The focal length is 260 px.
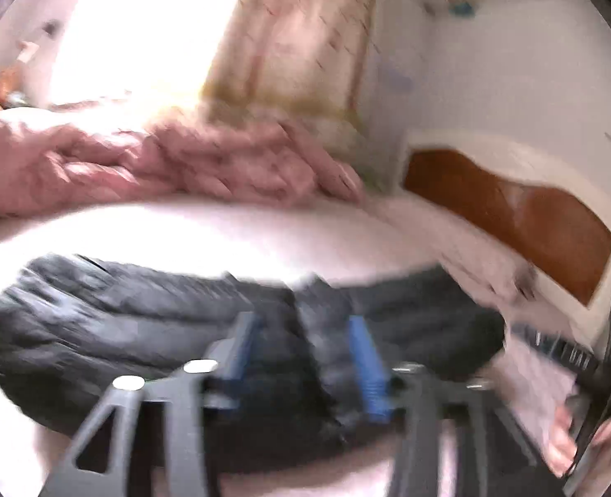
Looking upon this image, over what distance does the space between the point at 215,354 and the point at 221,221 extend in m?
0.545

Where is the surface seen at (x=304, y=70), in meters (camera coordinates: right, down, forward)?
(-0.003, -0.855, 1.006)

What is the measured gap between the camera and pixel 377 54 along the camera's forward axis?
1095 mm

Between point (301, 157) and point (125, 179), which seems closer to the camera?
point (125, 179)

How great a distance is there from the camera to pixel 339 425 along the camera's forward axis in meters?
0.152

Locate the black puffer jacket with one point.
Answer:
(145, 327)

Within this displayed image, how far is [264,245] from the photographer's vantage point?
20.83 inches

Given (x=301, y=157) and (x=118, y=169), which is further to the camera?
(x=301, y=157)

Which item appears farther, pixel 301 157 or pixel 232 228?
pixel 301 157

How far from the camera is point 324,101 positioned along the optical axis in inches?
43.70

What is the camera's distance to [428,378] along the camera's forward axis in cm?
6.5

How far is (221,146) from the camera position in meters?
0.711

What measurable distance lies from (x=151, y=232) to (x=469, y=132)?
142.5 centimetres

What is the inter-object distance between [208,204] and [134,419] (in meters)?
0.677

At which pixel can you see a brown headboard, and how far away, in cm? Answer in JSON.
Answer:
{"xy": [510, 216], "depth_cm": 82.2}

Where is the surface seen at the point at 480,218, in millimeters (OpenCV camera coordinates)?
(813, -141, 969)

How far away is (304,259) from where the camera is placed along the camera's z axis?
1.680ft

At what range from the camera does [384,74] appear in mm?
1229

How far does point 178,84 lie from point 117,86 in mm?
409
